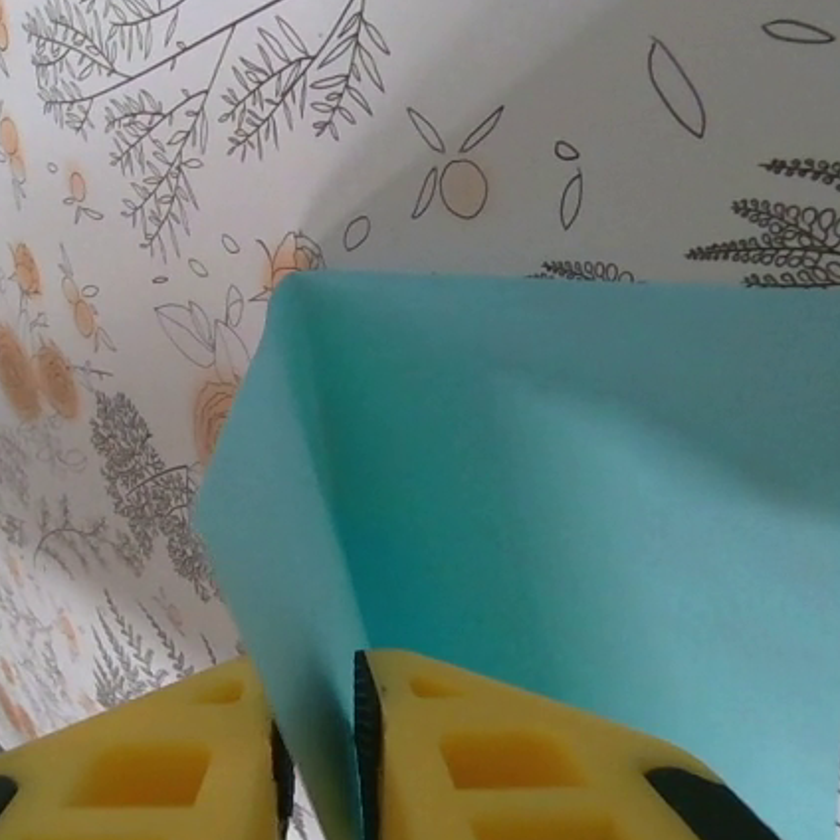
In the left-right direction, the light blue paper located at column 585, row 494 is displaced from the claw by 0.040 m to the right.
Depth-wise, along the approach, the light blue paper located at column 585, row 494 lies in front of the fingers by 0.030 m.
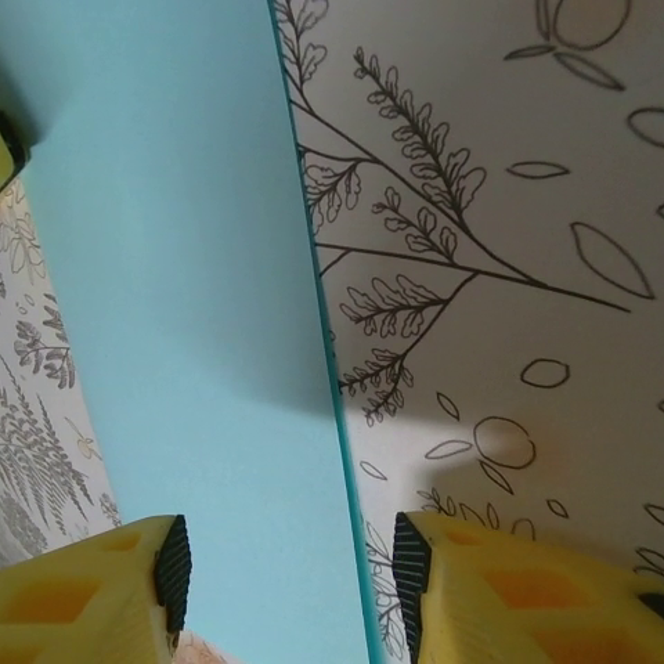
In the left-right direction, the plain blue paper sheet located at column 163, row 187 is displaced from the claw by 0.025 m to the left.
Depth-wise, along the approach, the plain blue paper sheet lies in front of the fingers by 0.041 m.
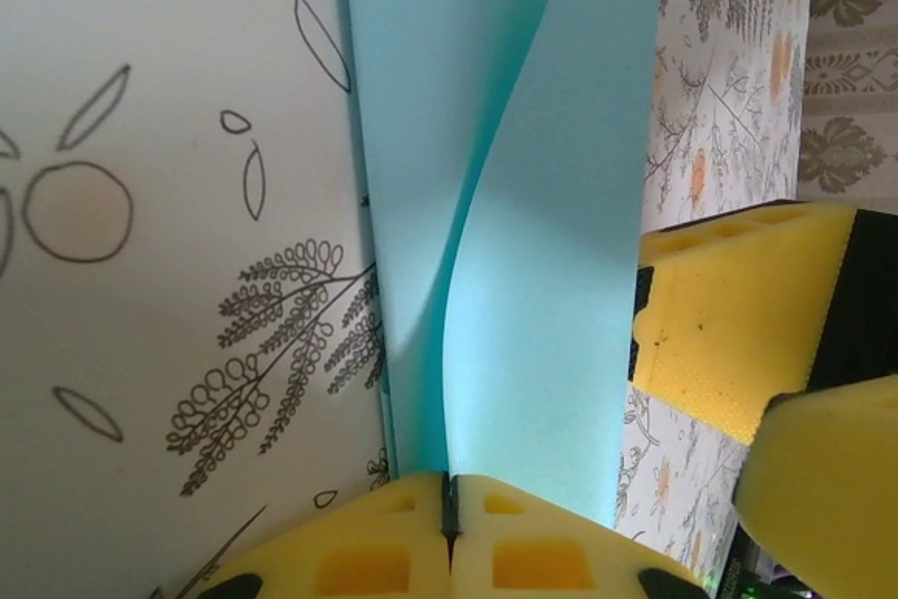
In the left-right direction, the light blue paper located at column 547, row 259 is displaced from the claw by 0.016 m to the right.
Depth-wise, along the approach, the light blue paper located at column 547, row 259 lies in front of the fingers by 0.022 m.
